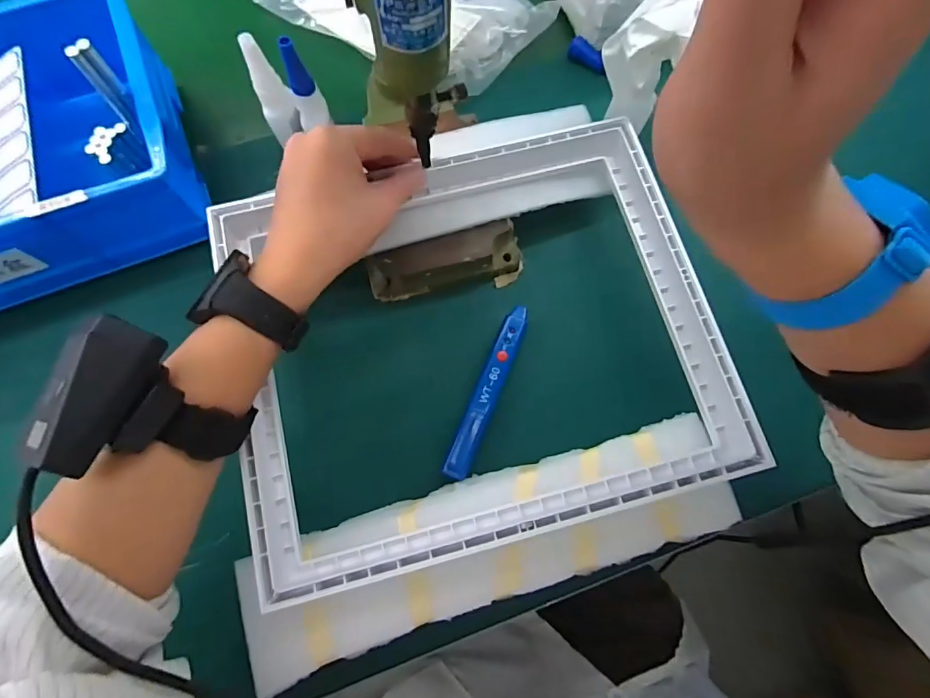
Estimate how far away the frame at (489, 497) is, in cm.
32.8
